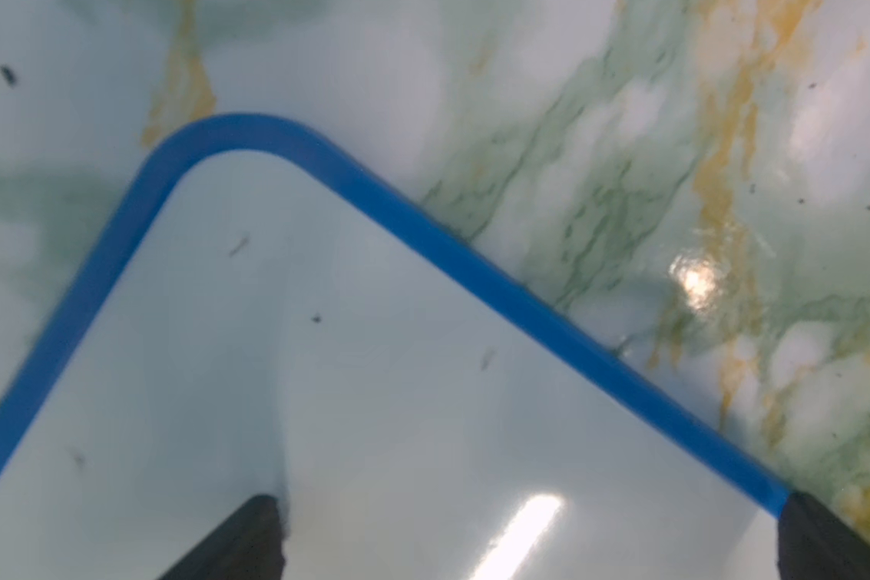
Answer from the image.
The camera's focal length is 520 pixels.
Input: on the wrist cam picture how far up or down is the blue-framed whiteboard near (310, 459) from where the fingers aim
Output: up: 0.7cm
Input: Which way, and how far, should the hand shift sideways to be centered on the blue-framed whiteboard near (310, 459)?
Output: left: 3.9cm
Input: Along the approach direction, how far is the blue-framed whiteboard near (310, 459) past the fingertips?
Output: approx. 0.8cm
